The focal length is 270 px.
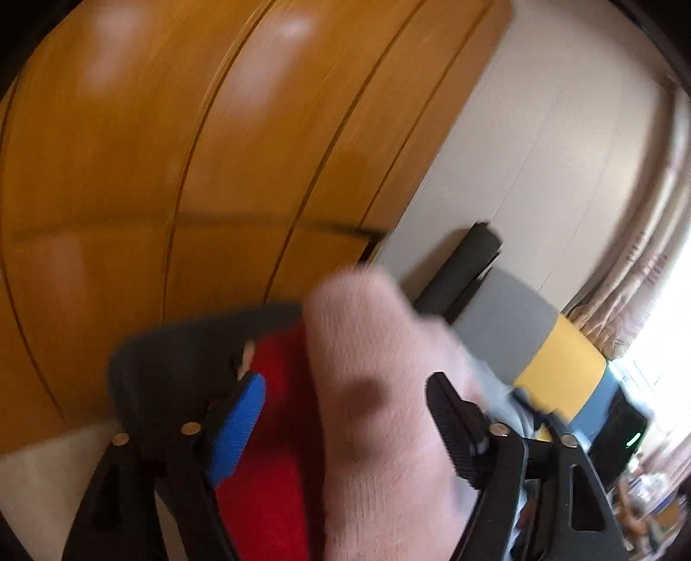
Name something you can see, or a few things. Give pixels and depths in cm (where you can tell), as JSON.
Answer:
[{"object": "white wall", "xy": [539, 150], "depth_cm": 93.2}, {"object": "red cloth", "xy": [268, 474]}, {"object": "pale pink knitted garment", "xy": [380, 388]}]

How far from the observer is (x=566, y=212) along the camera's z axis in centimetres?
94.4

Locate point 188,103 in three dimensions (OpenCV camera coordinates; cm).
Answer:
(-25.4, -31.9, 28.5)

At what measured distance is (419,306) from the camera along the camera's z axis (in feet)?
4.002

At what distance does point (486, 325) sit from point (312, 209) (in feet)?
2.805

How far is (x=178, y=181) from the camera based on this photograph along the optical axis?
0.373m

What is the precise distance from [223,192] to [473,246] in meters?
1.059

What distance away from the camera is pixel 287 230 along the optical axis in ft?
2.340

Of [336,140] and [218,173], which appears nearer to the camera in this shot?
[218,173]

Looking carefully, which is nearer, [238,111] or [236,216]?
[238,111]

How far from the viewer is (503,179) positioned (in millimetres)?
1083

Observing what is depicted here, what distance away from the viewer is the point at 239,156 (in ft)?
1.460

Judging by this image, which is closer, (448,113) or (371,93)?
(371,93)

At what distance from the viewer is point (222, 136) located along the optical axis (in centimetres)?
38.3

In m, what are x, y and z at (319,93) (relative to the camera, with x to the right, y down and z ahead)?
(-0.059, -0.465, 0.464)

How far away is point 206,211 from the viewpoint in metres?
0.470

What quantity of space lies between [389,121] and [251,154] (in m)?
0.490

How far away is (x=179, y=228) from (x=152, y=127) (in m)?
0.219
